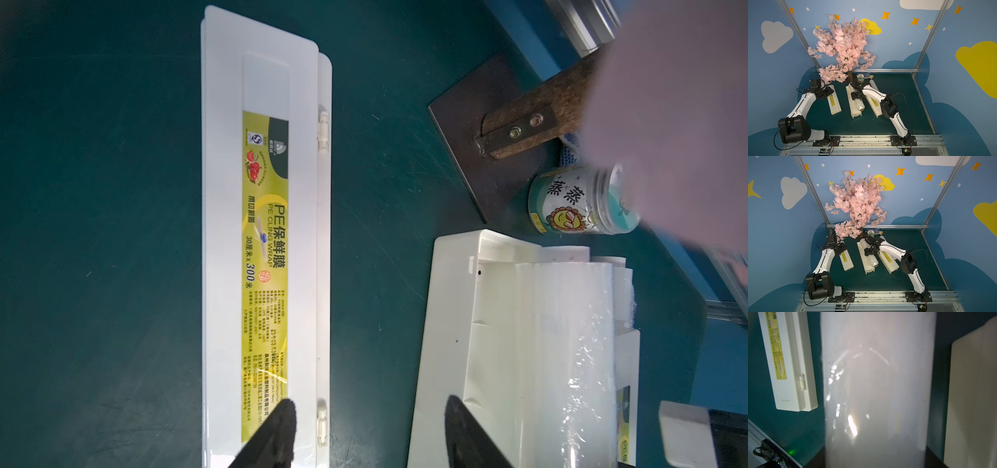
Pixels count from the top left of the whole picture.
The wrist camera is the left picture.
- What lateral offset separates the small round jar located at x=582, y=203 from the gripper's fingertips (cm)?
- 23.3 cm to the right
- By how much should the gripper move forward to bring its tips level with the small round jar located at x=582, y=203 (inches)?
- 8.4 in
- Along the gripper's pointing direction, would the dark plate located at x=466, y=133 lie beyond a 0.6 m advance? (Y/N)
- N
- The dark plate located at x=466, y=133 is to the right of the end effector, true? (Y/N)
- Y
